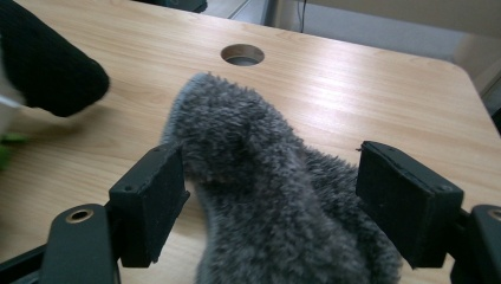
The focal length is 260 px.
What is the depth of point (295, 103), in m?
0.238
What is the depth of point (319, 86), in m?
0.257
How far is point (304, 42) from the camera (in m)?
0.322
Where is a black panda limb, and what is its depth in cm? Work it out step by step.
Position in the image: (51, 65)
Edge pixels: (20, 90), (61, 36)
Span in the image = sqrt((61 - 20)^2 + (90 - 36)^2) = 68 px
Actual span ≈ 4.1 cm
Distance = focal length * actual span / span in the image = 260 * 4.1 / 68 = 15.7 cm
